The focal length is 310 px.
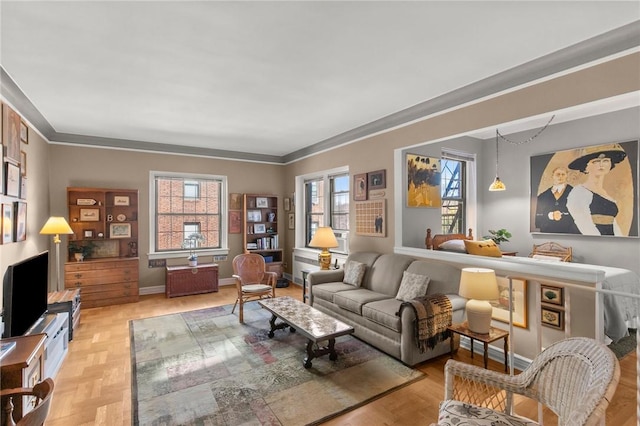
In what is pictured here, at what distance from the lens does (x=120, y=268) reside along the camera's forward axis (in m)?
5.15

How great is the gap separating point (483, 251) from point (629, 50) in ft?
6.78

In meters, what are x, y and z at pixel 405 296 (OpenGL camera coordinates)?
(0.96, -0.94, -3.54)

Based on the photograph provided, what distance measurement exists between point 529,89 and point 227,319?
434 cm

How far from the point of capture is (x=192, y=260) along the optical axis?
19.0 ft

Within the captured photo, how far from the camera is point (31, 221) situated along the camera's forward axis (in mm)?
4109

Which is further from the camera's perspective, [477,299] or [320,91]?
[320,91]

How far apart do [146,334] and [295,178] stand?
3984 millimetres

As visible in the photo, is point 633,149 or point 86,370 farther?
point 633,149

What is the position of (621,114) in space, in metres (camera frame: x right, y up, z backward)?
(4.13, 1.35, -4.31)

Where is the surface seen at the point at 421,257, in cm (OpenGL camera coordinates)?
(129, -57, -400)

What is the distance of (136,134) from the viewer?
516 centimetres

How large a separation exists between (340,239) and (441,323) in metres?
2.79

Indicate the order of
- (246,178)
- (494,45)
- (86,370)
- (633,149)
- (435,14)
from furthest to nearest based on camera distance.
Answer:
1. (246,178)
2. (633,149)
3. (86,370)
4. (494,45)
5. (435,14)

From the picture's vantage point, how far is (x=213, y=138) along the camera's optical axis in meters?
5.46

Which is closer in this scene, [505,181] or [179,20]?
[179,20]

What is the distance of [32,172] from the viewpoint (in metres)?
4.16

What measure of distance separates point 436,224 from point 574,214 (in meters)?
2.05

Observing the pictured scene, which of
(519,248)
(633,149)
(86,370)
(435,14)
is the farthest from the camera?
(519,248)

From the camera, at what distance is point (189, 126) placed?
185 inches

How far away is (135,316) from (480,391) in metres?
4.41

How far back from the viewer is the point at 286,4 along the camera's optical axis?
1.96m

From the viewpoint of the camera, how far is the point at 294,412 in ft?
7.60
